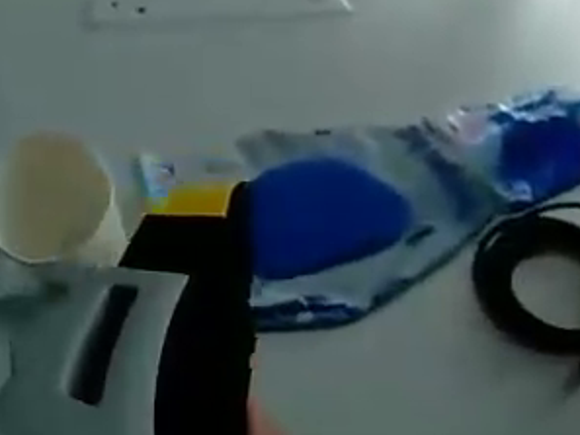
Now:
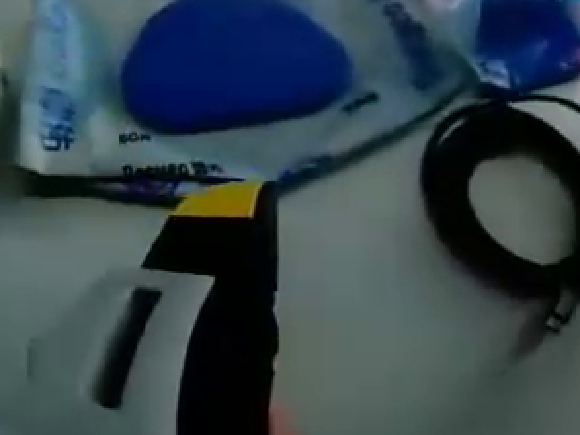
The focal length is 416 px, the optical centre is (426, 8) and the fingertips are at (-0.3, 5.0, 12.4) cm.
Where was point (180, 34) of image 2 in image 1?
[270, 201]
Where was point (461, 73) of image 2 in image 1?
[493, 198]
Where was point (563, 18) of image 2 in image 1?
[572, 129]
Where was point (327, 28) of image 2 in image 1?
[382, 178]
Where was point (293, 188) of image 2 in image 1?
[380, 307]
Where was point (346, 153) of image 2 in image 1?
[416, 274]
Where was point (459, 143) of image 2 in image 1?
[501, 248]
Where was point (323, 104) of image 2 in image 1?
[392, 240]
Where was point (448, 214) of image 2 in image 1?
[496, 303]
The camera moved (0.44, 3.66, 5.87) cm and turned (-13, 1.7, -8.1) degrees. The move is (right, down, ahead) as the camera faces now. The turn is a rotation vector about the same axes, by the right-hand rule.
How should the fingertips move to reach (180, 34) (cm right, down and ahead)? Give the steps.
Same point in image 1: (270, 201)
Lens distortion: noticeable, but triangulation still works here
With the camera's turn undone = (270, 201) rotated by (13, -1.7, 8.1) degrees = (249, 75)
Disparity in x = 249 - 180 = 69 px
Pixels from centre = 249 - 426 = -177 px
Depth = (focal length * move right - pixels from centre * move ahead) / disparity = (416 * 0.44 - (-177) * 5.87) / 69 = (183.04 - (-1038.99)) / 69 = 1222.03 / 69 = 17.7 cm
Right of the camera ≈ -12.0 cm
Down from the camera ≈ 1.3 cm
From the fingertips = (right, down, depth) - fingertips = (-12.0, 1.3, 17.7) - (-0.3, 5.0, 12.4) = (-11.7, -3.7, 5.3) cm
Would closing now pinch that exact spot? no
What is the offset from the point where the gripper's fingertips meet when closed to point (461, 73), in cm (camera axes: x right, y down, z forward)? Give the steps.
Same point in image 1: (493, 198)
Lens distortion: too large to triangulate
Depth by eye ≈ 21.0 cm
Right of the camera = (x - centre x) * depth / focal length = (461 - 426) * 21.0 / 416 = 1.8 cm
Down from the camera = (y - centre y) * depth / focal length = (73 - 8) * 21.0 / 416 = 3.3 cm
From the fingertips = (right, down, depth) - fingertips = (1.8, 3.3, 21.0) - (-0.3, 5.0, 12.4) = (2.1, -1.7, 8.6) cm
Would closing now pinch that exact spot? no
